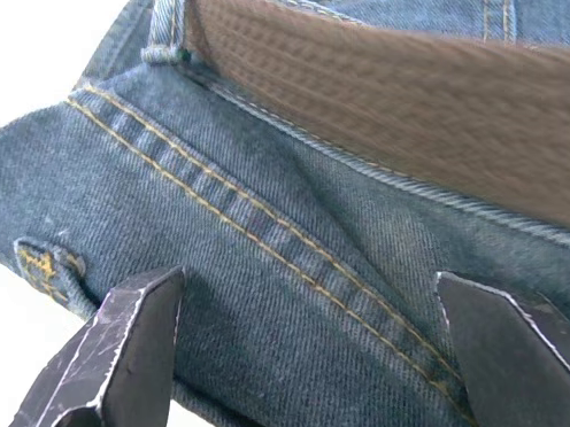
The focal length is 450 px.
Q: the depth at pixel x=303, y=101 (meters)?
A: Roughly 0.109 meters.
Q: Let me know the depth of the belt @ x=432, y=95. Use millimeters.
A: Close to 82 millimeters.
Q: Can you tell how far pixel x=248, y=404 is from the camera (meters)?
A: Looks like 0.096 meters.
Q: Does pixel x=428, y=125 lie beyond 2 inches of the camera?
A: yes
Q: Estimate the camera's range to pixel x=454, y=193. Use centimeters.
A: It's roughly 10.0 centimeters from the lens.
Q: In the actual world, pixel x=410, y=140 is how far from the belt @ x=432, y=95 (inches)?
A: It comes to 0.5 inches.
